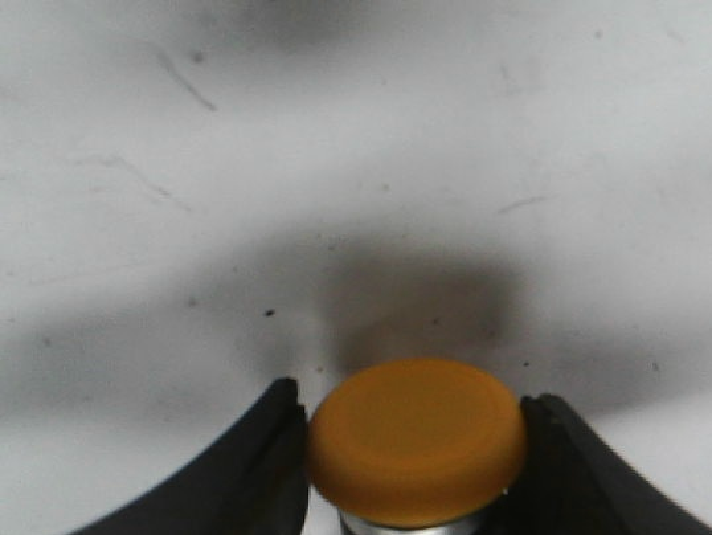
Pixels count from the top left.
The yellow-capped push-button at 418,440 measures 4 centimetres across.
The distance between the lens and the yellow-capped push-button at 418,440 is 10 centimetres.
